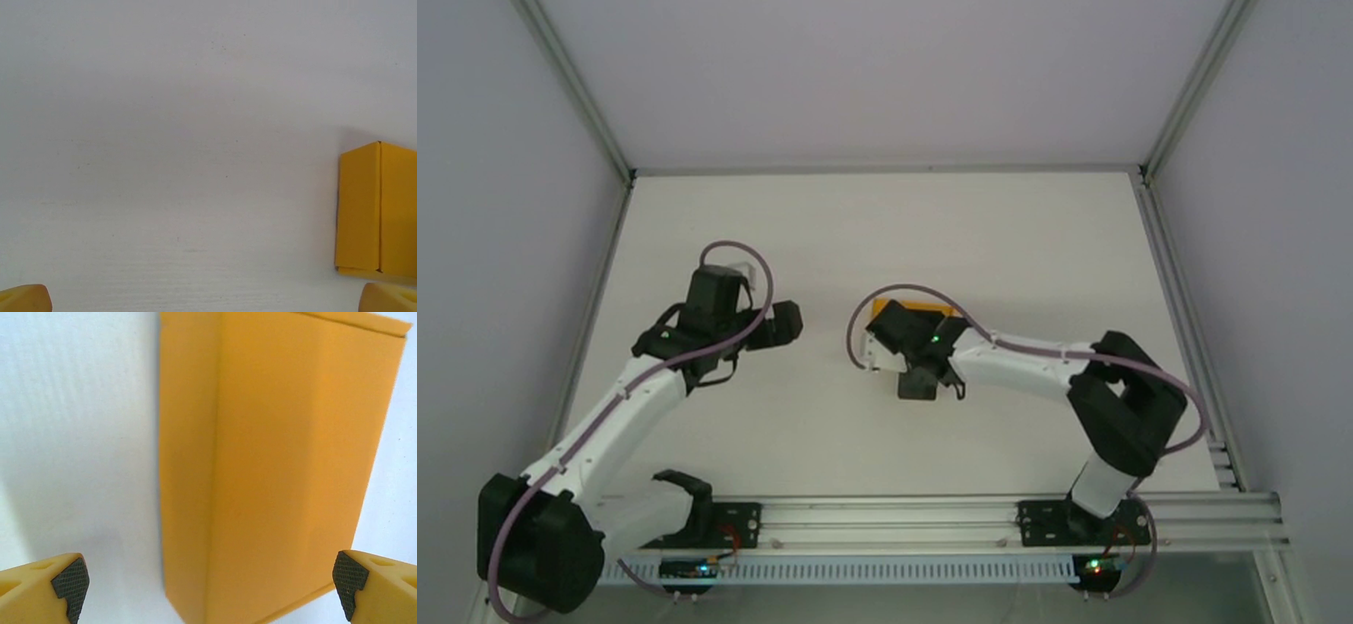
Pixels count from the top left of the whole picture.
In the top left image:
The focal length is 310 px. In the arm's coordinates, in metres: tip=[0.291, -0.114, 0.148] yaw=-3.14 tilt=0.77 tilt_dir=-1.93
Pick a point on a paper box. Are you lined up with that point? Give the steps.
Paper box: at (396, 223)
Going straight down, the gripper lands at: (138, 280)
Error right in the picture ≈ 0.178 m
Error up in the picture ≈ 0.040 m
Picture right, in the arm's axes = (cos(yaw), sin(yaw)) = (cos(-3.14), sin(-3.14)) = (-1.000, -0.002)
Picture up, in the arm's axes = (-sin(yaw), cos(yaw)) = (0.002, -1.000)
Move = error right × picture right + error up × picture up = 0.178 × (-1.000, -0.002) + 0.040 × (0.002, -1.000) = (-0.178, -0.040) m
New position = tip + move = (0.291, -0.114) + (-0.178, -0.040) = (0.113, -0.154) m
Distance to move = √((-0.178)² + (-0.040)²) = 0.182 m
Lined up (within 0.02 m)? 0.182 ≥ 0.02, so no
